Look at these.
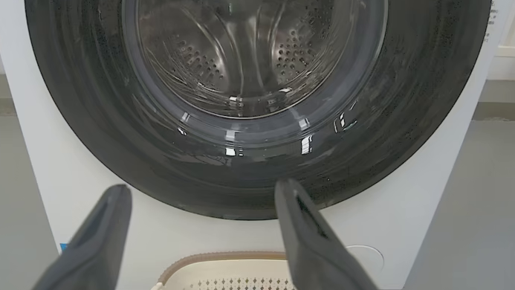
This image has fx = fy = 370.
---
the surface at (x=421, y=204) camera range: 56.0 centimeters.
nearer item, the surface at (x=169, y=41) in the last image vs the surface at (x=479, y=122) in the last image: The surface at (x=169, y=41) in the last image.
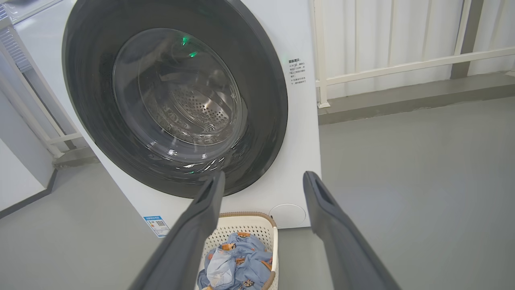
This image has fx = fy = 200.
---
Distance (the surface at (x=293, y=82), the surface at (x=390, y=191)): 53.1 centimeters.
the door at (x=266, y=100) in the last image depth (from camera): 36.8 centimeters.
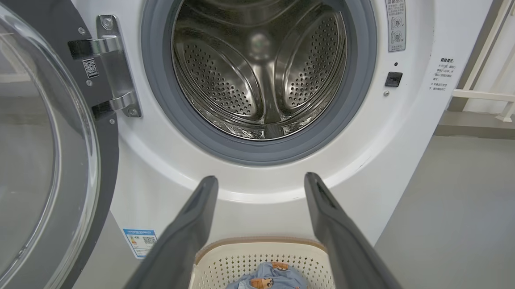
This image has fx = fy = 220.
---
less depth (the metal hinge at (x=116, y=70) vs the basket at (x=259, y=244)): The metal hinge.
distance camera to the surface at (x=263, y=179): 41.3 centimeters.
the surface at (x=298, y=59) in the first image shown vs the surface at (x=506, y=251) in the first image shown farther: The surface at (x=506, y=251) in the first image shown.
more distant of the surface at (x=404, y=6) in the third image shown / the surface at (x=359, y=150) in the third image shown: The surface at (x=359, y=150) in the third image shown.
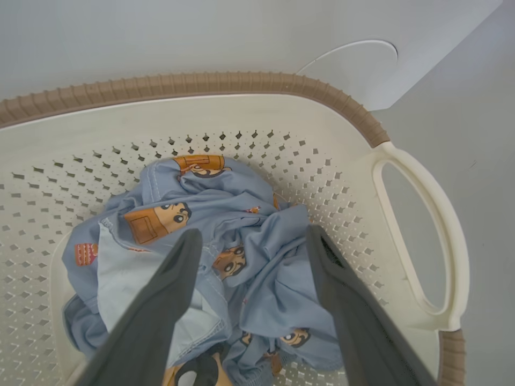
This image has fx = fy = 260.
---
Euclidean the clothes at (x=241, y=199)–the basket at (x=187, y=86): 8.5 centimeters.
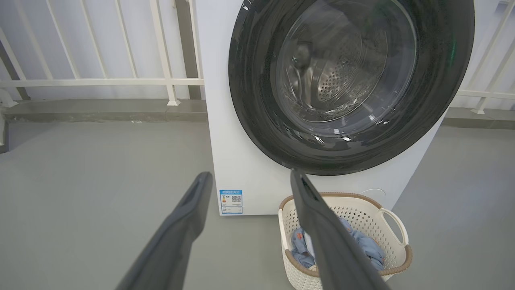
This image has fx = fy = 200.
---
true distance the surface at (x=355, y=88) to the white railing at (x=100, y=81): 134.8 centimeters.
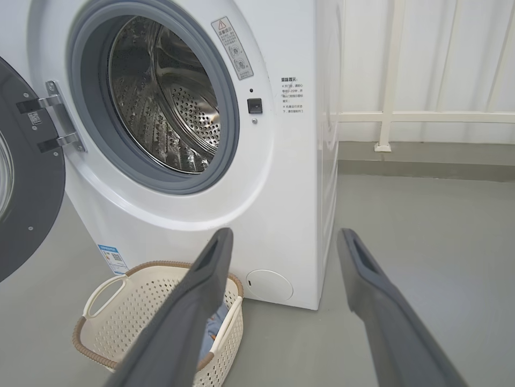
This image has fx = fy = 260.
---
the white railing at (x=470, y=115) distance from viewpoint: 94.4 centimeters.
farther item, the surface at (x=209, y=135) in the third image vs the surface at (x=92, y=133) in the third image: The surface at (x=209, y=135) in the third image.
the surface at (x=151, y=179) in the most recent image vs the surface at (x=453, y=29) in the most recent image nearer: The surface at (x=151, y=179) in the most recent image.
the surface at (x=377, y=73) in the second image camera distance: 110.6 centimeters.
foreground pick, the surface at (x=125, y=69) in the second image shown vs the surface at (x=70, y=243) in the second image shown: The surface at (x=125, y=69) in the second image shown.
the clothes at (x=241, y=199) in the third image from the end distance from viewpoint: 19.9 centimeters.
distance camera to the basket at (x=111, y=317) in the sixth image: 53.8 centimeters.
